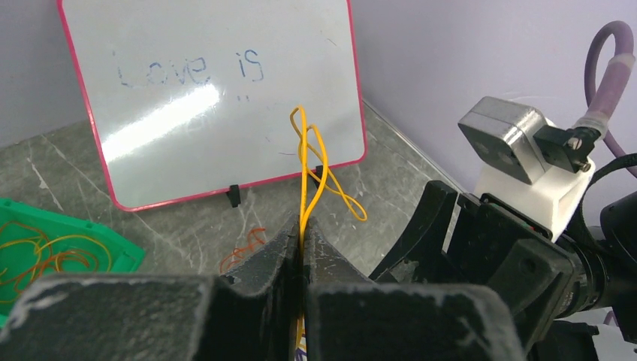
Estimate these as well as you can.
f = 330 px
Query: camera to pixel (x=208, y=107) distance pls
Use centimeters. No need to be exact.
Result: The camera is 48 centimeters from pixel (x=208, y=107).
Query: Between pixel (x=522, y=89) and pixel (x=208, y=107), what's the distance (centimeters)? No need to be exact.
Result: Roughly 54 centimeters.
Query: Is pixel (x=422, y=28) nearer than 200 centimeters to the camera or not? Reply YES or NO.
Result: YES
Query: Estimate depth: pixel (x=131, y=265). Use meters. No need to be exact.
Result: The depth is 0.40 meters.
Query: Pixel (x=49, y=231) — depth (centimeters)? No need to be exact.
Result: Pixel (x=49, y=231) sits about 39 centimeters away.
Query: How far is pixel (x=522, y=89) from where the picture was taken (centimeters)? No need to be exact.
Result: Roughly 57 centimeters.
